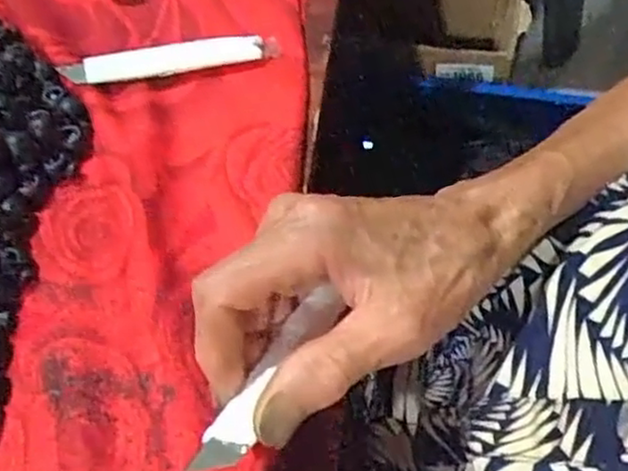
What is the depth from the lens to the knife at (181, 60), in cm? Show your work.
Edge pixels: (62, 75), (277, 44)
True size across the view ~ 11.5 cm
Size in the image = sqrt((277 - 62)**2 + (75 - 44)**2) = 217 px
Focal length ~ 710 px
Depth = focal length * true size / size in the image = 710 * 11.5 / 217 = 37.6 cm
